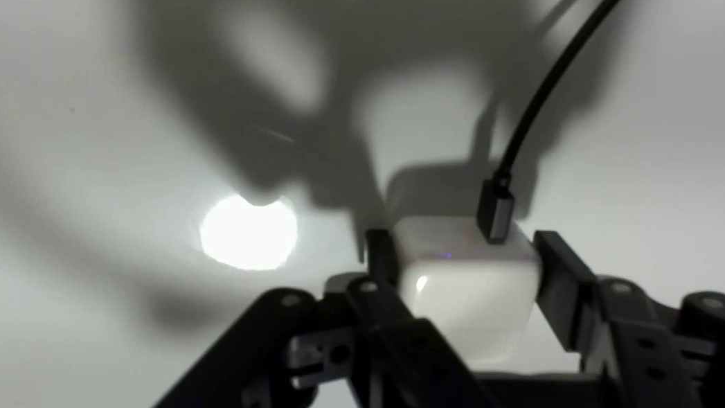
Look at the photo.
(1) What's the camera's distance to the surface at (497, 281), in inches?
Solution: ~5.7 inches
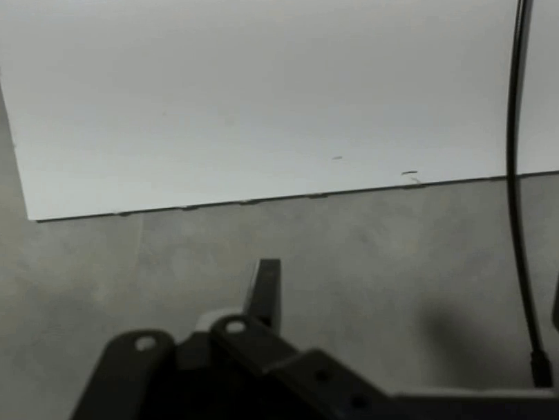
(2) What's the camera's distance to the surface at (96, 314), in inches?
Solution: ~11.5 inches
